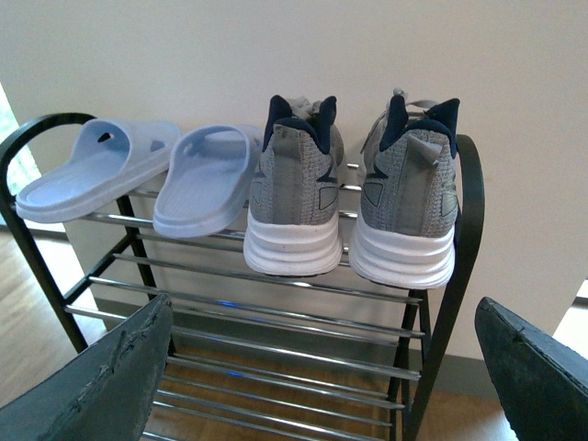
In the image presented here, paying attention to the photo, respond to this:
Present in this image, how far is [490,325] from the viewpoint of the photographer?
0.300 feet

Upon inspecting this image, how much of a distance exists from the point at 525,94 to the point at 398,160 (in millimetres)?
311

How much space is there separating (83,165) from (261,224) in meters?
0.280

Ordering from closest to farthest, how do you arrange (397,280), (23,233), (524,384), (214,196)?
(524,384) < (397,280) < (214,196) < (23,233)

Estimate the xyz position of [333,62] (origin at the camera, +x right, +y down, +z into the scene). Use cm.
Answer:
(5.1, -21.0, 47.0)

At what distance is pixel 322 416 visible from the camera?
74.2 cm

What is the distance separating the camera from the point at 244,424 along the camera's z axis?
71.9 cm

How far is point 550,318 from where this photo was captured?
1.960ft

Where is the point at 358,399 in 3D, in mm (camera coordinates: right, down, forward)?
(112, 303, 631)

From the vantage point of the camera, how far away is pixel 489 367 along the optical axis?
9.2 centimetres

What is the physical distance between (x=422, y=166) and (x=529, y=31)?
1.008 feet

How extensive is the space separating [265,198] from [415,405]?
328 millimetres

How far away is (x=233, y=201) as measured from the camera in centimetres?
34.3

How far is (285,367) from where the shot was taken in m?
0.838

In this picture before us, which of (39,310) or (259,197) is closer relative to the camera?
(259,197)

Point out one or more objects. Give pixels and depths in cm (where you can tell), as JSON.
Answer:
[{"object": "sandals", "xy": [198, 179], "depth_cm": 39.6}, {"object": "rack", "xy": [465, 266]}]

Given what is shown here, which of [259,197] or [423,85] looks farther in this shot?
[423,85]

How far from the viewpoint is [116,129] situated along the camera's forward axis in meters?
0.456
